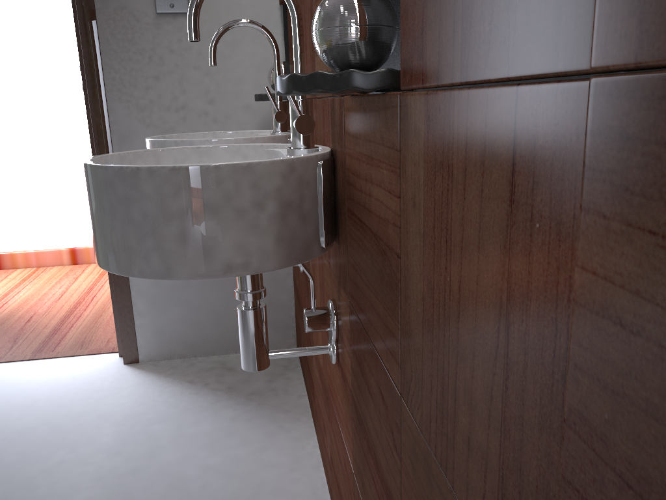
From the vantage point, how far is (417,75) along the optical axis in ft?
1.60

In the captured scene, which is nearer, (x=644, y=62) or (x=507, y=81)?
(x=644, y=62)

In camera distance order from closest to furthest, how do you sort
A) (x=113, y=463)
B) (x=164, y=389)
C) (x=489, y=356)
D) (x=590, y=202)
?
(x=590, y=202) < (x=489, y=356) < (x=113, y=463) < (x=164, y=389)

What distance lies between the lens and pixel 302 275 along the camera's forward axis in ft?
5.74

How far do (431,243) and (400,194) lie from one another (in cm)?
10

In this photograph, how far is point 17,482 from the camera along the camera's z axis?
1521 mm

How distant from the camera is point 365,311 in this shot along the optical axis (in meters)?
0.80

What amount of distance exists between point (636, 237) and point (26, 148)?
150 inches

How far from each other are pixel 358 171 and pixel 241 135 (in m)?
1.09

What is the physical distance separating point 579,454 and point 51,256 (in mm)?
3803

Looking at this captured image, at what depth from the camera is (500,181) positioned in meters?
0.34

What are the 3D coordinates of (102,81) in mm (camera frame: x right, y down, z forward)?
(-780, -569, 1952)

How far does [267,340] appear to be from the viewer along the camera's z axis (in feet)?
3.56

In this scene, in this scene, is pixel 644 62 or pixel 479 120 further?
pixel 479 120

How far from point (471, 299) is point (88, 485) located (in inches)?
56.8

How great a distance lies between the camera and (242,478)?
4.95 ft

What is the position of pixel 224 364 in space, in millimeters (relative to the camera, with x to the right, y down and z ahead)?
(-410, 432, 2172)

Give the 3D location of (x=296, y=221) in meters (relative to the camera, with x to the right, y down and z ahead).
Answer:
(-0.06, -0.04, 0.88)

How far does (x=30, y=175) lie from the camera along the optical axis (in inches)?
137

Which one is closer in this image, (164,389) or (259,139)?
(259,139)

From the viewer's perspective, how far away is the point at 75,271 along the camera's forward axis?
347 centimetres

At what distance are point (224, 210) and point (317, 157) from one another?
0.18 meters

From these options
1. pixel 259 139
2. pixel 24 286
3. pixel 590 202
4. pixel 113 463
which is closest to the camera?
pixel 590 202
